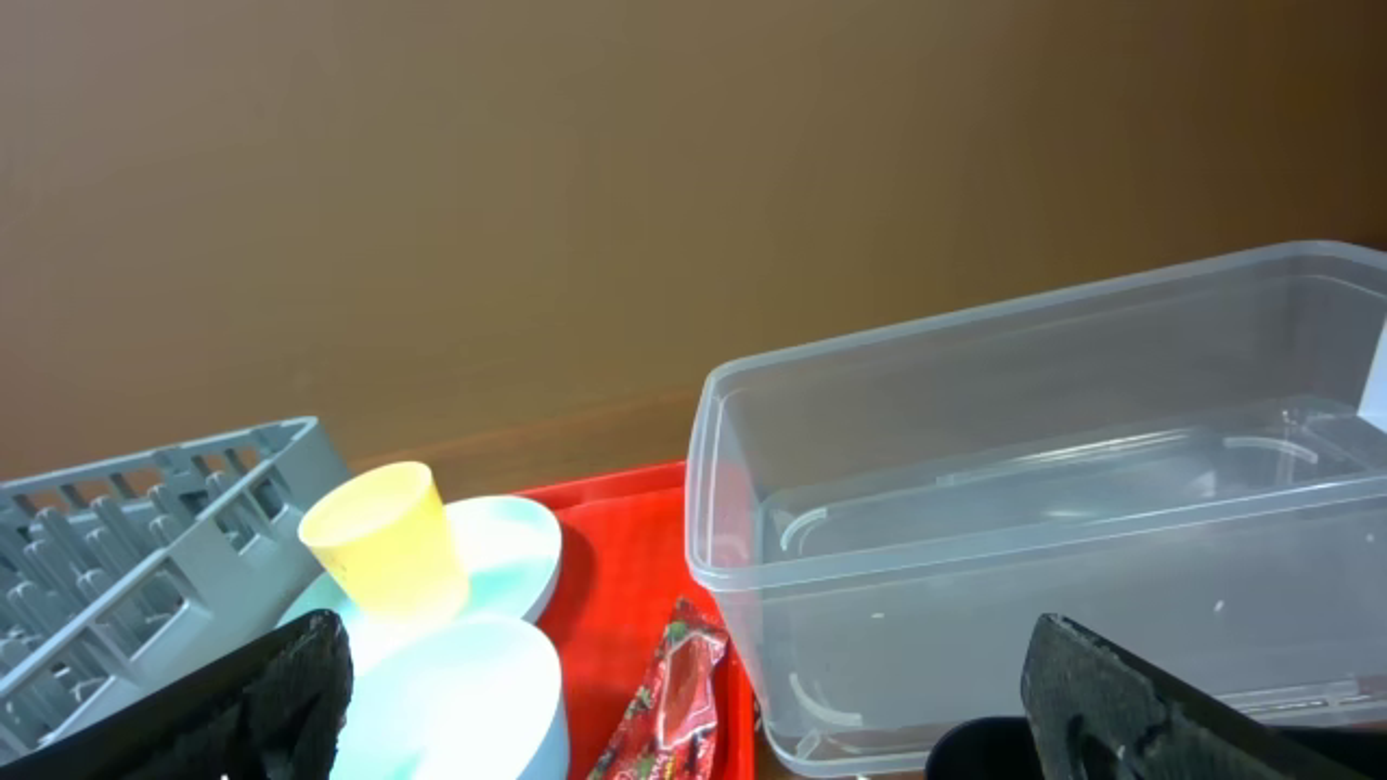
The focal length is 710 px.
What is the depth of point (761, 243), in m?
0.581
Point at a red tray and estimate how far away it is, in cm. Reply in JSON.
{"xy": [623, 573], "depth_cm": 41.8}
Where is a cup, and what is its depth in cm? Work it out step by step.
Position in the image: (373, 531)
Endpoints: (333, 573), (449, 531)
Size in pixels = √((449 − 333)² + (573 − 531)²) = 123 px
True size ≈ 6.3 cm
Distance from the camera = focal length × true size / size in pixels = 710 × 6.3 / 123 = 36.4 cm
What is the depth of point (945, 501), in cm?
39.5
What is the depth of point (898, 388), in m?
0.383
